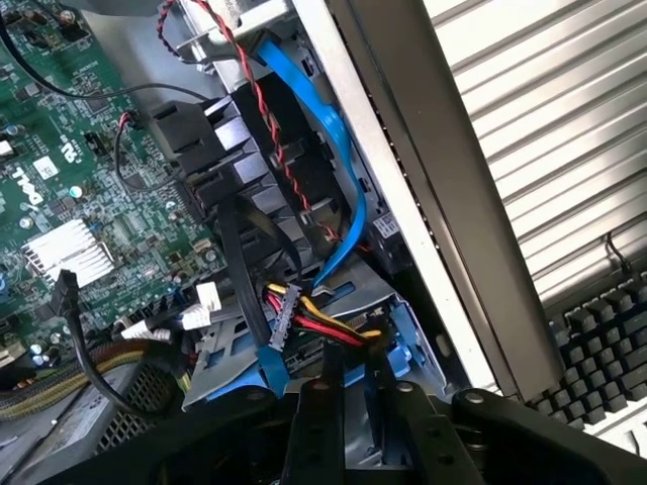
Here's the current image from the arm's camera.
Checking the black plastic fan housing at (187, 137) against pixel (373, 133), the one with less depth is pixel (373, 133).
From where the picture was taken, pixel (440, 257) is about 169 millimeters away.
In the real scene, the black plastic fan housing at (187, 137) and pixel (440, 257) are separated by 147 millimeters, point to point.
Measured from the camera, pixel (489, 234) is 169 millimeters away.
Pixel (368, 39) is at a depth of 146 millimeters.
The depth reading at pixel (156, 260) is 302 millimeters.
